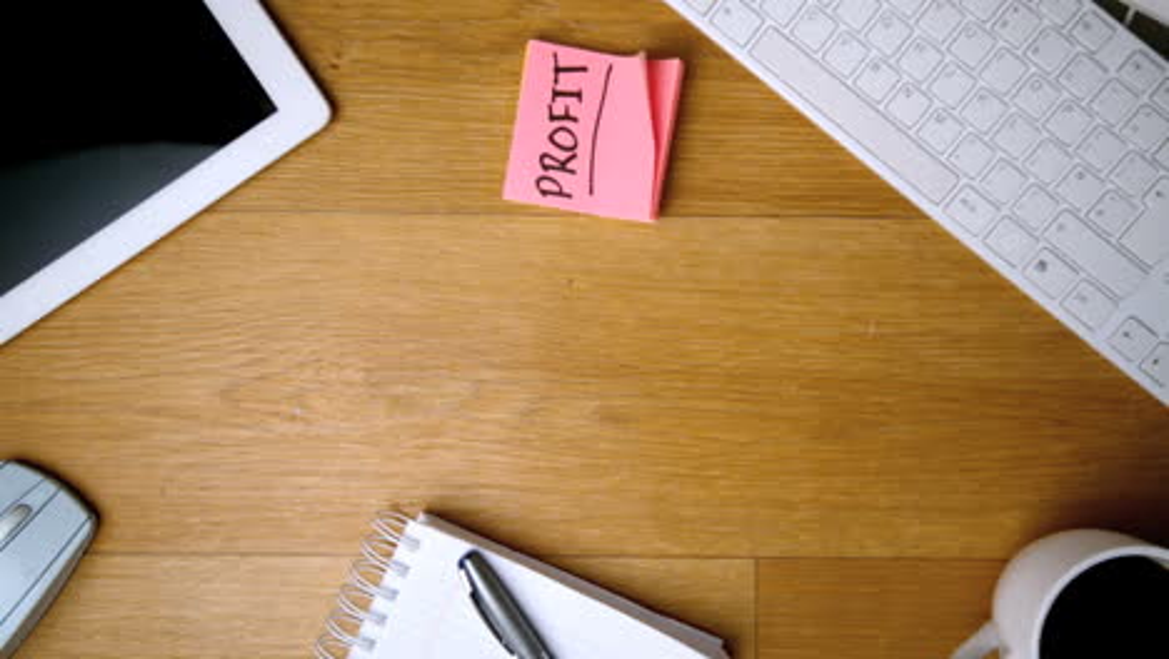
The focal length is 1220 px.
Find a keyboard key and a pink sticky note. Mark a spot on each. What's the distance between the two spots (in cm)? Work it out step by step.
Keyboard key: at (855, 116), depth ≈ 55.2 cm
Pink sticky note: at (593, 131), depth ≈ 56.5 cm
Gap across the image ≈ 11.9 cm
Depth gap = 56.5 - 55.2 = 1.3 cm
Total distance = sqrt(gap across the image^2 + depth gap^2) = sqrt(11.9^2 + 1.3^2) = 12.0 cm
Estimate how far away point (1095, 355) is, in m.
0.556
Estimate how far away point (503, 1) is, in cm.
57.4
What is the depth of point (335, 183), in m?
0.579
